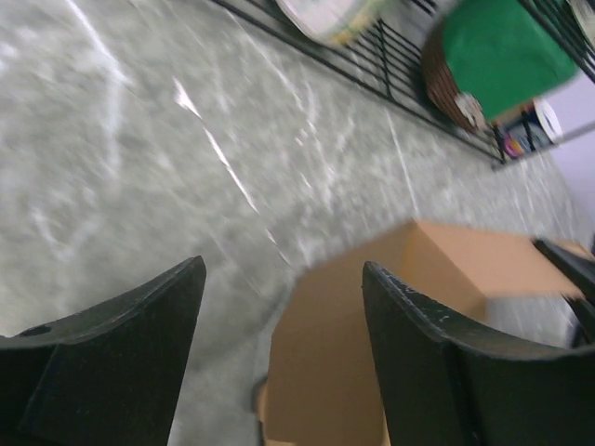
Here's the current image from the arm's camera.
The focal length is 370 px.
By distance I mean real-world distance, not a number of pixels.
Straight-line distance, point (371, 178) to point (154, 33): 199 mm.
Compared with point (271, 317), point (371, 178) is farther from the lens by 94 mm.
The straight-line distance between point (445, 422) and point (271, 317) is 167 mm.
